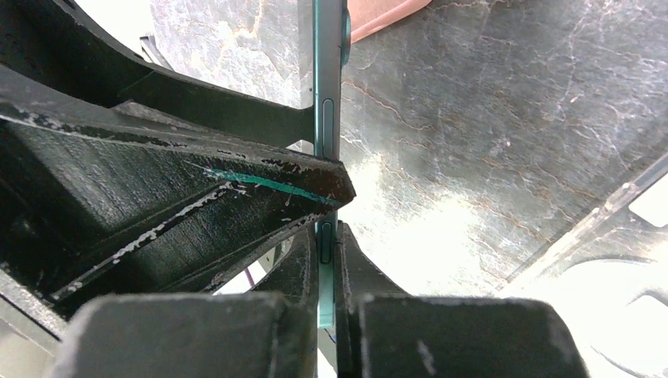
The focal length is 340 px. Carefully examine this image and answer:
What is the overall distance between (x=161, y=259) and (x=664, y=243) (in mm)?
154

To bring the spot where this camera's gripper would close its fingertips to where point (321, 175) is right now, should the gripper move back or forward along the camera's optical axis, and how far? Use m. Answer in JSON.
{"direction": "back", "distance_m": 0.052}

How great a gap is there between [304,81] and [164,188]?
0.163 metres

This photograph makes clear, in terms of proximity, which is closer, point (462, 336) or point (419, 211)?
point (462, 336)

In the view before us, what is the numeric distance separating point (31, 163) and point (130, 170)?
0.019m

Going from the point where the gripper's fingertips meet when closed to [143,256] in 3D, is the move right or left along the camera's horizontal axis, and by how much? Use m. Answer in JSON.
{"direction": "left", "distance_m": 0.048}

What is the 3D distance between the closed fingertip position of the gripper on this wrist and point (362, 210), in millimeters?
84

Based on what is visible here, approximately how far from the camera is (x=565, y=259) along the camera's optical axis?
0.134 meters

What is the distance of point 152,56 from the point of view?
50.3 cm

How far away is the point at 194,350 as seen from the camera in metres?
0.031

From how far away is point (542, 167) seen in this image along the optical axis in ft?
0.424

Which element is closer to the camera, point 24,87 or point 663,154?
point 24,87

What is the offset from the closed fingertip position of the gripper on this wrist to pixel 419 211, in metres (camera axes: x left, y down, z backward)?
(-0.050, -0.006, -0.039)

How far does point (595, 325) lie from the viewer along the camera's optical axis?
134mm

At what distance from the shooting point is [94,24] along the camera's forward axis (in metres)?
0.139

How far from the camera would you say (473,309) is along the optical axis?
33 millimetres

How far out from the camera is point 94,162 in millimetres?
78

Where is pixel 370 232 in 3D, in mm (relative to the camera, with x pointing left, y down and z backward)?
(-26, 29, -232)

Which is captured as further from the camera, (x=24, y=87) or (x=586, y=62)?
(x=586, y=62)

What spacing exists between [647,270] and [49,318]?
0.176 meters

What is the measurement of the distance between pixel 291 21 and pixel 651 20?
17.8 cm

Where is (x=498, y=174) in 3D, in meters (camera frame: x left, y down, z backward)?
(-0.071, -0.007, -0.144)

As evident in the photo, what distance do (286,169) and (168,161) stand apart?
29 millimetres

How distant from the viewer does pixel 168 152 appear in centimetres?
8.1

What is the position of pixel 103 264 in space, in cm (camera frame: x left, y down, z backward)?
(5.8, 1.9, -8.6)

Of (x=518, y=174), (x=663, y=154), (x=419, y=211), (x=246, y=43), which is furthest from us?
(x=246, y=43)

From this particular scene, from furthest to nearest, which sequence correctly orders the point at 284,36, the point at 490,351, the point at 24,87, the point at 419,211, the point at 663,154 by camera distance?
the point at 284,36 > the point at 419,211 > the point at 663,154 > the point at 24,87 > the point at 490,351
